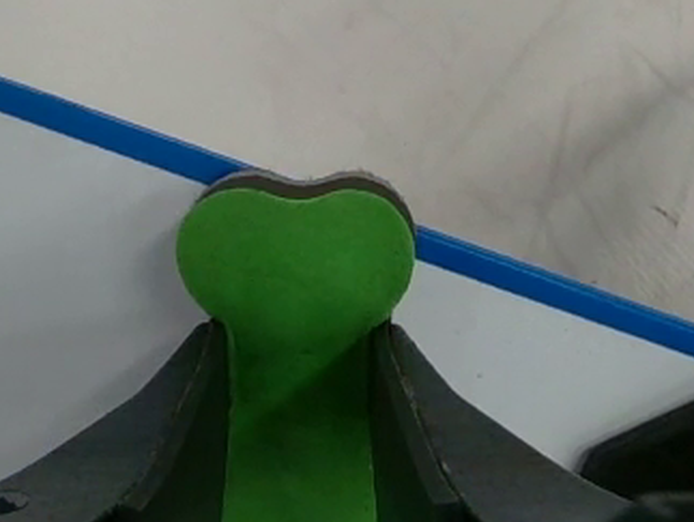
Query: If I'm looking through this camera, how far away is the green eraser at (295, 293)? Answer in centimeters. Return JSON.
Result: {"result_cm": 13.8}
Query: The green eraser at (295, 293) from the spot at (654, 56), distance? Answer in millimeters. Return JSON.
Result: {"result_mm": 281}
